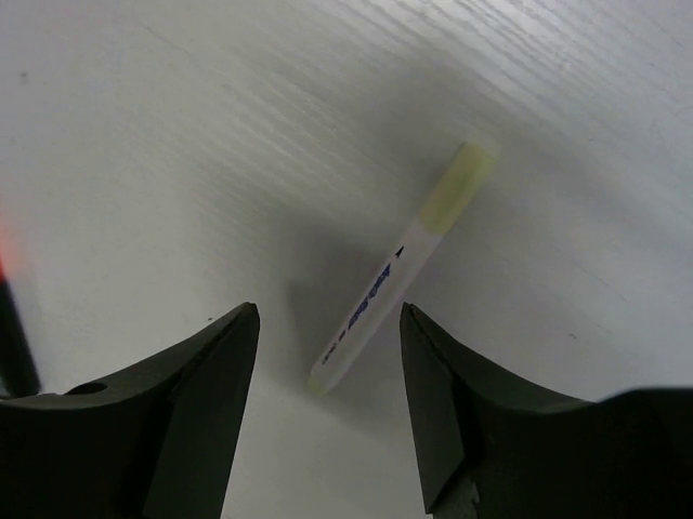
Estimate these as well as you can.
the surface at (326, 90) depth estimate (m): 0.14
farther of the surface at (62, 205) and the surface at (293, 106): surface at (62, 205)
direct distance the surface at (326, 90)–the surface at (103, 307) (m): 0.15
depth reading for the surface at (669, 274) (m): 0.15
